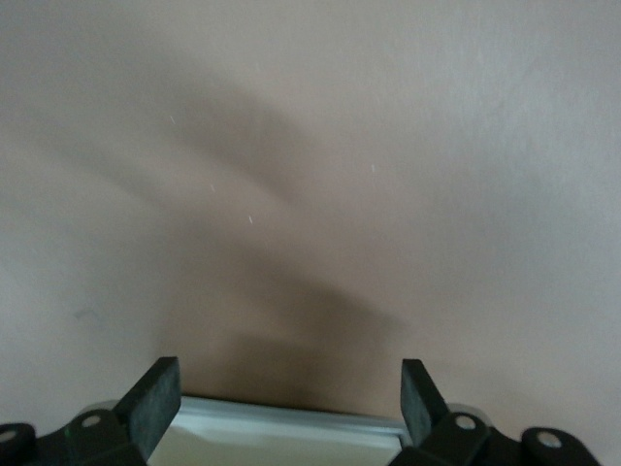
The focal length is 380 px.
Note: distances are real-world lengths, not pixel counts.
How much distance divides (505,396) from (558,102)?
29.5 cm

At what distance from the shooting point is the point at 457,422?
10.5 centimetres

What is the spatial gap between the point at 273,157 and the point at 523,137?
0.540ft

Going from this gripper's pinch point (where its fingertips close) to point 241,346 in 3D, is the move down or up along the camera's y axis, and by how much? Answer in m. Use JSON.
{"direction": "down", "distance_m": 0.039}

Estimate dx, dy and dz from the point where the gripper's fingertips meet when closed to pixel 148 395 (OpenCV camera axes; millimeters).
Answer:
(-44, -10, -41)

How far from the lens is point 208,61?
0.727 ft

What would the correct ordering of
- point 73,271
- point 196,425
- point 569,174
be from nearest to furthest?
point 569,174, point 73,271, point 196,425

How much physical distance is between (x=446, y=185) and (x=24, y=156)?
11.42 inches

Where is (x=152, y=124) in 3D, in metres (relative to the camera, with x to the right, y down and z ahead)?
(-0.104, -0.072, 0.241)

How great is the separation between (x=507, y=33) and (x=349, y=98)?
0.10 meters

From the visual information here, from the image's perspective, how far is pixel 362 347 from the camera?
1.140ft

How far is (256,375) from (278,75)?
0.28 m

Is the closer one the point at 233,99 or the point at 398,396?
the point at 233,99

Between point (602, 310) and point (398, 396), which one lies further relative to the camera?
point (398, 396)

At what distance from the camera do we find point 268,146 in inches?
9.78

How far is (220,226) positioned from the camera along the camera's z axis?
0.921 feet

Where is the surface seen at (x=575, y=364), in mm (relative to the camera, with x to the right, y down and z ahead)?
(252, 122, 358)

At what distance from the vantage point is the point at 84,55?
0.22 metres

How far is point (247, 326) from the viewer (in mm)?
335

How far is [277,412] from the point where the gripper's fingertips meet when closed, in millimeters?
248

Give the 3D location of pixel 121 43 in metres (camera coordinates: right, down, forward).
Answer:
(-0.112, -0.113, 0.217)

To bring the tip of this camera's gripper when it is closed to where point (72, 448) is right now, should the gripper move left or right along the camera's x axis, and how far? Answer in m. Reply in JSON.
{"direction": "left", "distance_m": 0.052}

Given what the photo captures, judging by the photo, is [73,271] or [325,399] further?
[325,399]

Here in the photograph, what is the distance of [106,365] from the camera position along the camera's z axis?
14.34 inches

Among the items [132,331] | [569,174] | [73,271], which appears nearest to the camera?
[569,174]

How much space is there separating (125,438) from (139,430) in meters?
0.02

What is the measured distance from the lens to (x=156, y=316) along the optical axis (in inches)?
12.96
